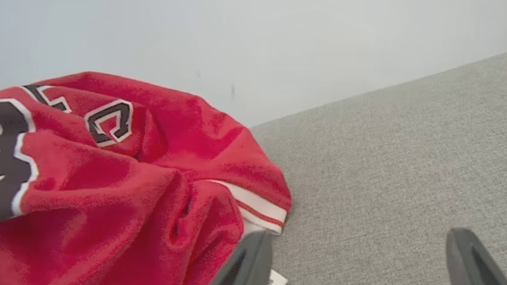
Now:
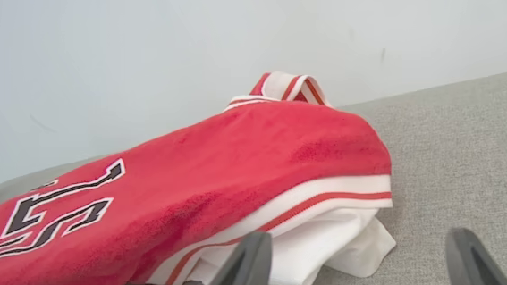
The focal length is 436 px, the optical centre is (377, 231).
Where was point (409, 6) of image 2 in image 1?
[245, 46]
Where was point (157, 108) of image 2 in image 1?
hidden
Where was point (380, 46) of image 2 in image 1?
[225, 85]
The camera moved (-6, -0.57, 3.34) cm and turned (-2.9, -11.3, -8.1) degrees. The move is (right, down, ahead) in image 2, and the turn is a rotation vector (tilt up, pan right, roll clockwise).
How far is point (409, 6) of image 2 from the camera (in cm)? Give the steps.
Same point in image 1: (245, 46)
Lens distortion: small
With the camera's turn undone = (245, 46) rotated by (2.9, 11.3, 8.1) degrees = (361, 15)
Parallax in x = 361 − 409 = -48 px
Pixels from centre = 361 − 377 = -16 px
Depth = (focal length × move right − pixels from centre × move ahead) / parallax = (436 × (-6) − (-16) × 3.34) / (-48) = (-2616 − (-53.44)) / (-48) = -2562.56 / (-48) = 53.4 cm
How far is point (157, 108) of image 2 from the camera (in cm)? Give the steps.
Same point in image 1: hidden, so can't triangulate
Depth by eye ≈ 66.0 cm
